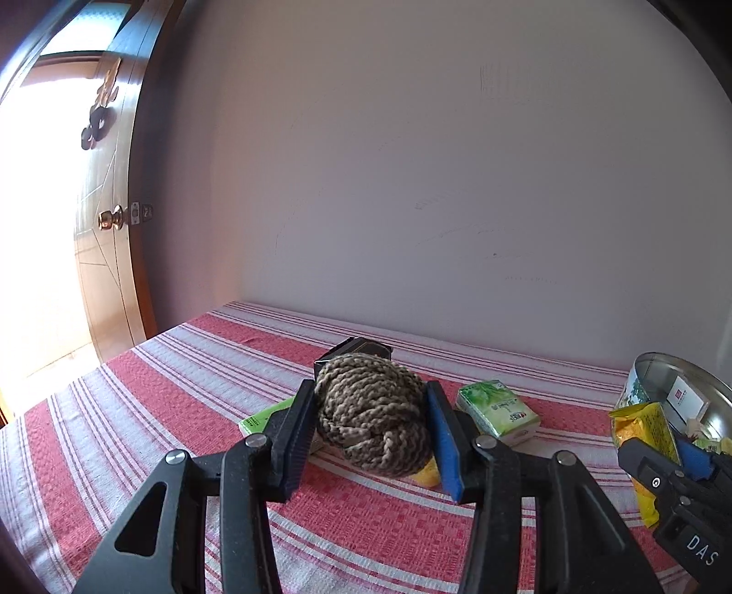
Find the red-and-white striped cloth. Give the pixel, then the depth in inches. -> (137, 421), 8 inches
Say which is more distant from the camera: the surface at (213, 350) or the surface at (419, 409). -> the surface at (213, 350)
Looking at this photo, what's the depth of the surface at (361, 238)? (Unit: inches) Roughly is fine. -> around 17 inches
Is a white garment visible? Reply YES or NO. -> NO
